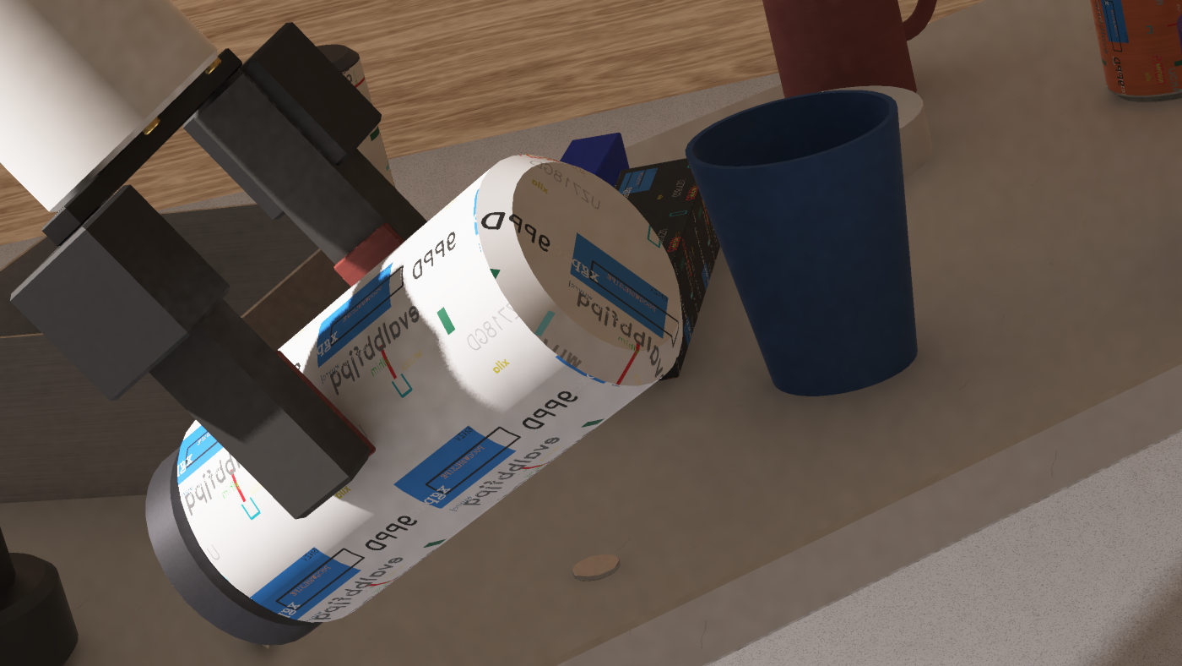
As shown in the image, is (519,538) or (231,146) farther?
(519,538)

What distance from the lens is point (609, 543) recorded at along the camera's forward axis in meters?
1.25

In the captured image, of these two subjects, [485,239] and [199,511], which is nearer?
[485,239]

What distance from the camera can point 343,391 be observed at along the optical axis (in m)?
0.78

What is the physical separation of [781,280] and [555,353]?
57.1 centimetres

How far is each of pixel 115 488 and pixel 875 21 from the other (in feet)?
1.58

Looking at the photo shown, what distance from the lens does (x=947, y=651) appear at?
2.72m

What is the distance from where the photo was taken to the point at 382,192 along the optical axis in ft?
2.73

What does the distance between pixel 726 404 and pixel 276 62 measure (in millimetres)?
555

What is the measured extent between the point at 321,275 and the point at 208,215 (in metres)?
0.12

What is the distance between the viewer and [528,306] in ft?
2.45

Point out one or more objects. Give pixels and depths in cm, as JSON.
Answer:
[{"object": "jar", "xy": [434, 395], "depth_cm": 76.5}]

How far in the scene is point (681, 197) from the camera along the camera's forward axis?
150.3 centimetres

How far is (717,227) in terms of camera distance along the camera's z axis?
1326mm

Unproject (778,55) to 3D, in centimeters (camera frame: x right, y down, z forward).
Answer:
(9.7, -14.3, 167.9)

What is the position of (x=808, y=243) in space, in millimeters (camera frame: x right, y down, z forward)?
(87, -36, 1300)

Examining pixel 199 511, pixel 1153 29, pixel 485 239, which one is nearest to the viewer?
pixel 485 239

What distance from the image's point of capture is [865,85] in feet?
5.45
